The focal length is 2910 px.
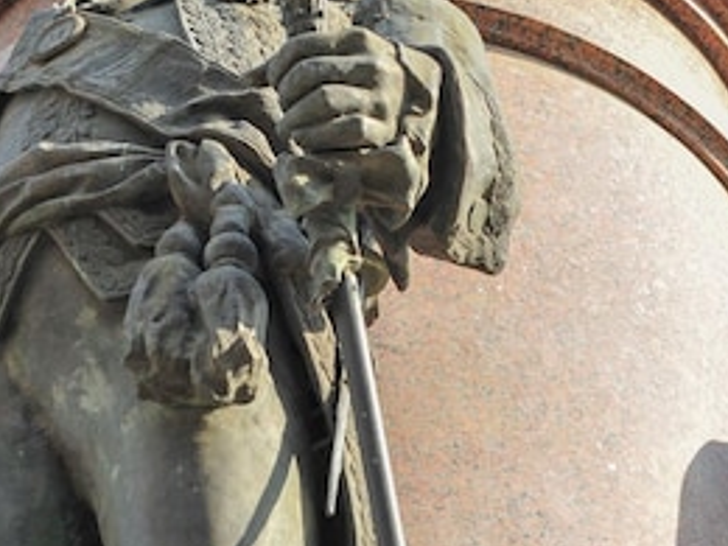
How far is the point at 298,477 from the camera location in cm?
526

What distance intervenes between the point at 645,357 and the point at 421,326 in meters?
0.56

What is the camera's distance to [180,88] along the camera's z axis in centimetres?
572

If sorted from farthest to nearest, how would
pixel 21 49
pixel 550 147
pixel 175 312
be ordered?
pixel 550 147 > pixel 21 49 > pixel 175 312

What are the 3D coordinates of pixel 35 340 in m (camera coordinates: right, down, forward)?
(-0.61, 0.13, 5.41)

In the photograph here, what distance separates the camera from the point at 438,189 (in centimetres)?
547

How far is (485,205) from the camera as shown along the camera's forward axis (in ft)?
18.1

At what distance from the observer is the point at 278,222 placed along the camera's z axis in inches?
207

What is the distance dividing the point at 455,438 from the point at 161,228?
1.31m

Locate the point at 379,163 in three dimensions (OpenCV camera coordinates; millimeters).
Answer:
(27, -193, 5162)

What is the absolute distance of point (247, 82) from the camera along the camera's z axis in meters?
5.73

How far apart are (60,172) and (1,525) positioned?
0.71 metres

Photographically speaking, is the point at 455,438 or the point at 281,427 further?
the point at 455,438

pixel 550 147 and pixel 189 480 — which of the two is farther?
pixel 550 147

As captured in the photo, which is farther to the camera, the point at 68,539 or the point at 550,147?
the point at 550,147

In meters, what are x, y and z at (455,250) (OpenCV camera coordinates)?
(0.17, -0.04, 5.44)

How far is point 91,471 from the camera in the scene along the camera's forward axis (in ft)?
17.2

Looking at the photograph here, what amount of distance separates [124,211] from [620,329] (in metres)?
1.85

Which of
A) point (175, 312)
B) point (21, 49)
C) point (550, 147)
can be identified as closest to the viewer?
point (175, 312)

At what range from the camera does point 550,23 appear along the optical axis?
7.57m

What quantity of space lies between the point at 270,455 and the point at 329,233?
414mm

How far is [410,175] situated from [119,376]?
64 centimetres

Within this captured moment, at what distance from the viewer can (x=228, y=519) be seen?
16.6ft
